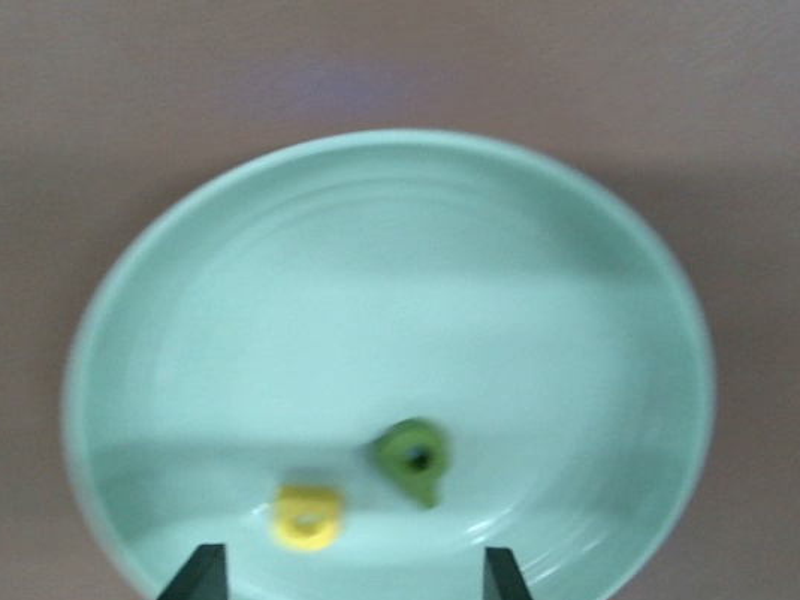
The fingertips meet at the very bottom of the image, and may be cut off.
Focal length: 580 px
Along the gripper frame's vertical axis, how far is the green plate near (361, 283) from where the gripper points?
3.2 inches up.
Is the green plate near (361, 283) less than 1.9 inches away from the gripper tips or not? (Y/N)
N.
